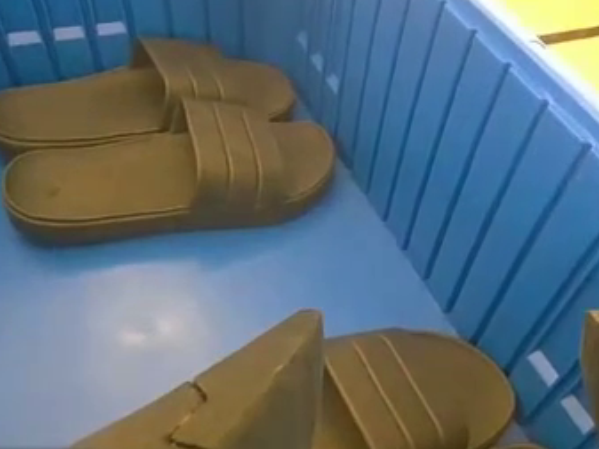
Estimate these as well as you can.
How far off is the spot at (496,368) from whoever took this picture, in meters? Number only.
0.338
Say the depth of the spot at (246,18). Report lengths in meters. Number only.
0.543
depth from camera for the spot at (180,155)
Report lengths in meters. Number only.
0.452
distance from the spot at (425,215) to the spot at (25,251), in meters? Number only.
0.277
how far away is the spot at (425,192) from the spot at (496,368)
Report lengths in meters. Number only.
0.123
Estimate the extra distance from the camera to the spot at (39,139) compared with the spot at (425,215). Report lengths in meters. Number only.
0.079
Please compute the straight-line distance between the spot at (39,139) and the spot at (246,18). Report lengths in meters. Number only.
0.205
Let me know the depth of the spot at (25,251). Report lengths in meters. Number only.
0.431
